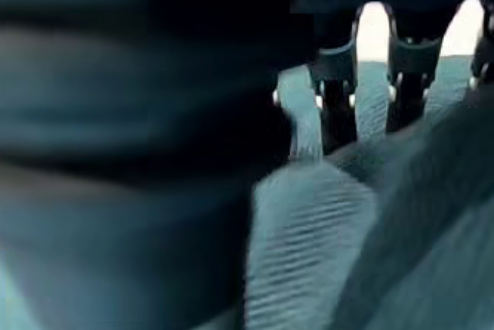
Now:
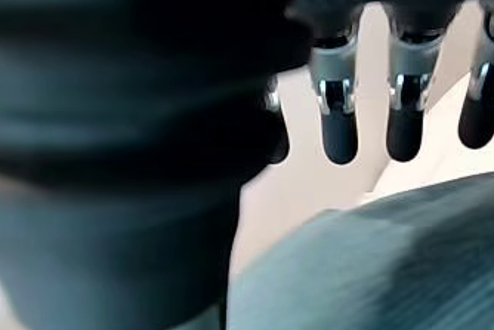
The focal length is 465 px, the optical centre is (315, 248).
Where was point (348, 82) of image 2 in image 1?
on the gripper
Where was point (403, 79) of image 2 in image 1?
on the gripper
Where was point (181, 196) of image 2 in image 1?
on the gripper
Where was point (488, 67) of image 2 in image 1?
on the gripper
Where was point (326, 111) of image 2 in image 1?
on the gripper
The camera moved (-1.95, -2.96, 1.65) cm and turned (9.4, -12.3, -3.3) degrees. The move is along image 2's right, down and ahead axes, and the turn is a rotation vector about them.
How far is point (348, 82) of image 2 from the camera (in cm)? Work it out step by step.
In image 1: it moves with the camera, so can't triangulate
Depth ≈ 15.7 cm
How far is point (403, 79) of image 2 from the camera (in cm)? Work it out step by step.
In image 1: it moves with the camera, so can't triangulate
Depth ≈ 15.9 cm
